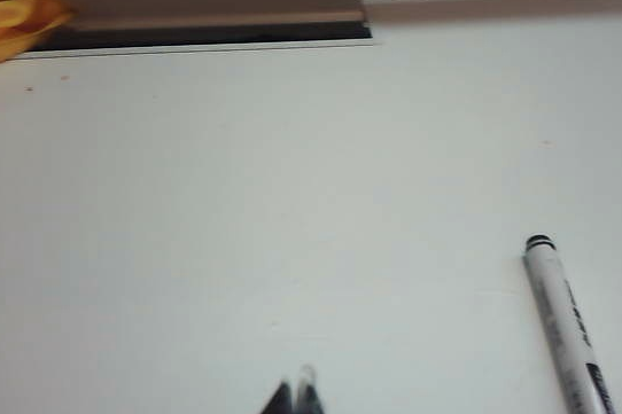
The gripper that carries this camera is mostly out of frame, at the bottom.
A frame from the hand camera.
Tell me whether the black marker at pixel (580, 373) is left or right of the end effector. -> right
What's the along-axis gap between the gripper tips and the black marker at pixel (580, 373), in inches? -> 3.4
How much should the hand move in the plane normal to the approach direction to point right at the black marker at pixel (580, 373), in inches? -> right 4.1, down 3.4
